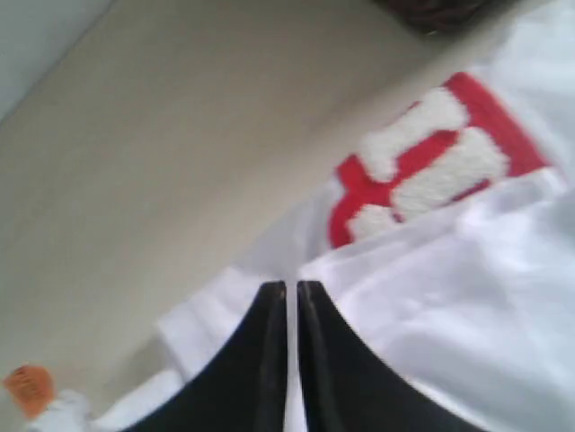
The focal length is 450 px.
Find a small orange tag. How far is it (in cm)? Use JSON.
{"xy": [27, 387], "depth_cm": 23.6}
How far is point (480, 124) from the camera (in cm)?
18.4
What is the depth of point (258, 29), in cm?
28.7
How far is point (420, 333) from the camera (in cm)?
19.1
